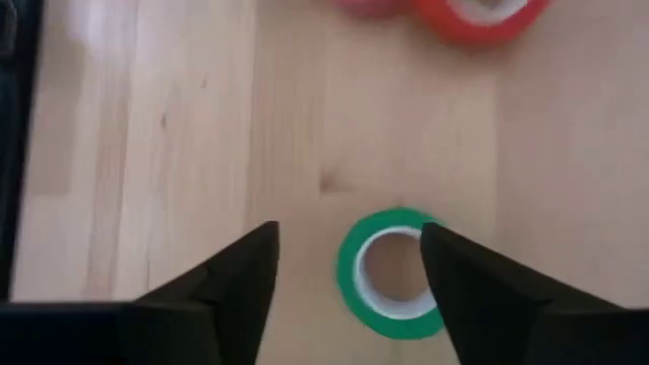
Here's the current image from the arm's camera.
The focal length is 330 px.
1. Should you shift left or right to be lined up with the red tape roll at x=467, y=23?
right
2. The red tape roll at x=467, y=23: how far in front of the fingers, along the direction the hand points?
7.3cm
